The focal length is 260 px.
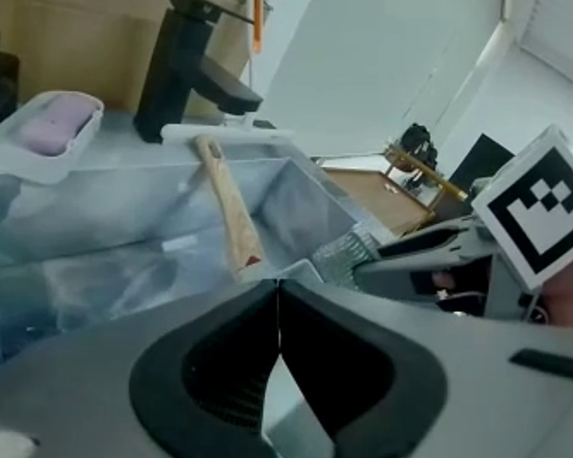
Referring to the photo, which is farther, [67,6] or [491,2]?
[491,2]

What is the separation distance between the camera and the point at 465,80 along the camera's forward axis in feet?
8.667

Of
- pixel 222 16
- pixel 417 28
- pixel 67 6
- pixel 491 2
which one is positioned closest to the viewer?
pixel 67 6

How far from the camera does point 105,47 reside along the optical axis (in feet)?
0.700

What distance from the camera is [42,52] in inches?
6.70

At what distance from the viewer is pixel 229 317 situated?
81mm

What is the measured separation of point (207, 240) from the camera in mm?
390

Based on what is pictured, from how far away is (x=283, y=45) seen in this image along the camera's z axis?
39.0 centimetres

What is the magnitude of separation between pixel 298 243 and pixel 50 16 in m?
0.461

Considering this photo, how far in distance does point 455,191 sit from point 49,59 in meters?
1.161

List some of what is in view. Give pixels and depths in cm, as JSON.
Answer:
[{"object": "faucet", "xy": [193, 69], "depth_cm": 18.5}]

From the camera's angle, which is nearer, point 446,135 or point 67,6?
point 67,6

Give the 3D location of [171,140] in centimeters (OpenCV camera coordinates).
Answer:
(-13.5, -9.9, 27.3)

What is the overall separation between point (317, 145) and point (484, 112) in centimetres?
329.8

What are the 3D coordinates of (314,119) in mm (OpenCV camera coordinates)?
(129, -480, 1080)

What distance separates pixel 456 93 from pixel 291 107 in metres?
3.172

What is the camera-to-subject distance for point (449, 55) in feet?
5.390

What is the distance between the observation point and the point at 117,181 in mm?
228
